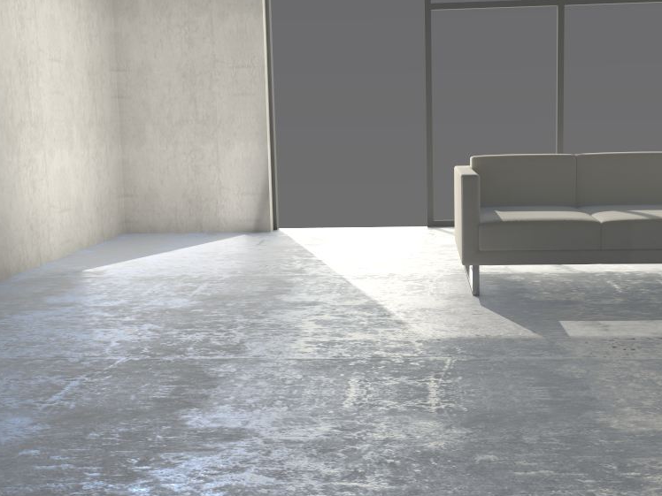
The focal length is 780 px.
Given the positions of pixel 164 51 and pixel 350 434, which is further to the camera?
pixel 164 51

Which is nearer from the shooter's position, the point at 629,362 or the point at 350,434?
the point at 350,434

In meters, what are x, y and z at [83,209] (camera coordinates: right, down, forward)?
(-1.76, -0.28, 5.66)

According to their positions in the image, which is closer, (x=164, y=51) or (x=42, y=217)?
(x=42, y=217)

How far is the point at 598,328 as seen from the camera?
316cm

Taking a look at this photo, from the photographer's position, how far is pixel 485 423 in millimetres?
2224

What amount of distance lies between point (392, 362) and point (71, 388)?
1091mm

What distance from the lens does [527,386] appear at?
2508mm

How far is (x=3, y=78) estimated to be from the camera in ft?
15.0

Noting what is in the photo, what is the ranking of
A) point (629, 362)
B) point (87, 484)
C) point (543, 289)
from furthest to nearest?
point (543, 289), point (629, 362), point (87, 484)

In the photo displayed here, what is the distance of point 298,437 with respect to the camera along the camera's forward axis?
2174 millimetres

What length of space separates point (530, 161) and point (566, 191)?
260 mm

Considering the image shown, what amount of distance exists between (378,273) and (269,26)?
266 centimetres

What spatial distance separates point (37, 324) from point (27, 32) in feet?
7.28

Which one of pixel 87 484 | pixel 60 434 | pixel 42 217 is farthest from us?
pixel 42 217

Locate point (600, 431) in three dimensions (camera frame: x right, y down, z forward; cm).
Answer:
(74, 50, 214)

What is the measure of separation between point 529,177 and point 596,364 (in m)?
1.75

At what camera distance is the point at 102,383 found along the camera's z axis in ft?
8.82

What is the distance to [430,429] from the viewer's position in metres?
2.20

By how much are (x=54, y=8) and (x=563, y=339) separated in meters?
4.00

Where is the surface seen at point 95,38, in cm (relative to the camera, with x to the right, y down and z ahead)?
(-175, -156, 585)

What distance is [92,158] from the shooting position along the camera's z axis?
5.81 m

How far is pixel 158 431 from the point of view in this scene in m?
2.25
